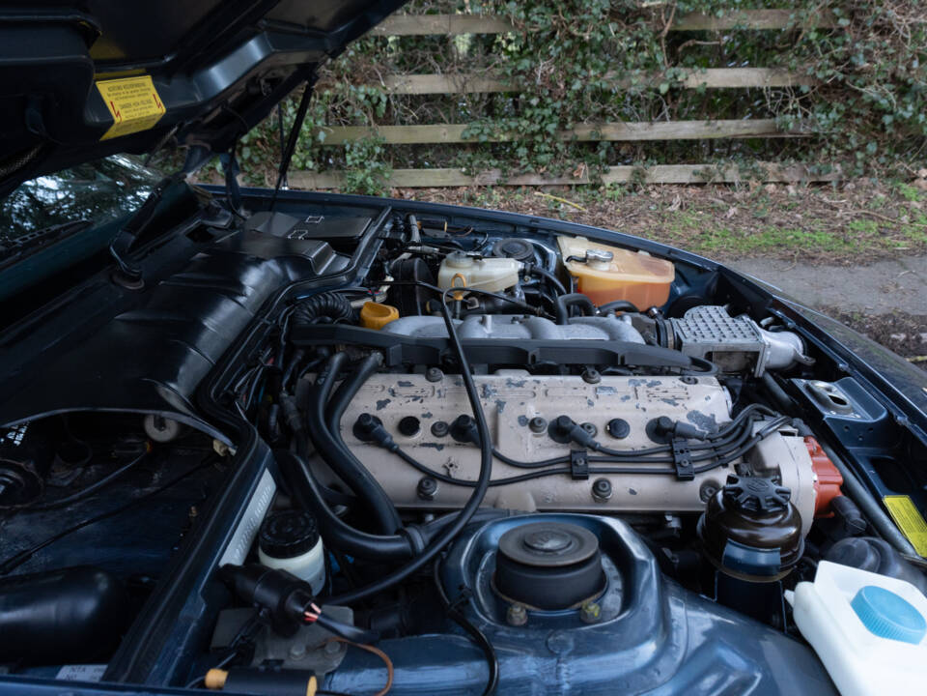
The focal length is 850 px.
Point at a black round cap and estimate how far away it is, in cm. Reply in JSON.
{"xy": [548, 565], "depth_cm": 80.5}
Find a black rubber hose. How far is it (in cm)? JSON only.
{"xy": [469, 502], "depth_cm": 92.6}
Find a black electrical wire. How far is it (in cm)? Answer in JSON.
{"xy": [541, 472], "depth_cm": 106.6}
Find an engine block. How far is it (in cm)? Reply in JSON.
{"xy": [531, 440], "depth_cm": 109.4}
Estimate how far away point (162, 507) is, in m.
0.96
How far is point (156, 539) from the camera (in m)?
0.93
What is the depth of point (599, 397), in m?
1.12
